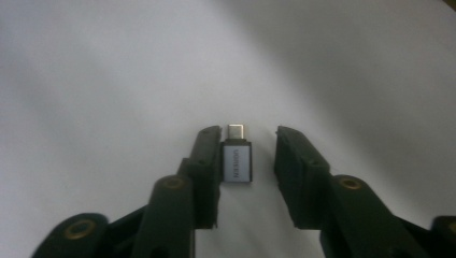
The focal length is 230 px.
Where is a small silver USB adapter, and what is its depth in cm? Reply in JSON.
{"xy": [237, 147], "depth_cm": 10.8}
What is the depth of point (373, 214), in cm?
5.5
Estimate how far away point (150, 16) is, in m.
0.13
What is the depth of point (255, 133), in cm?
11.5
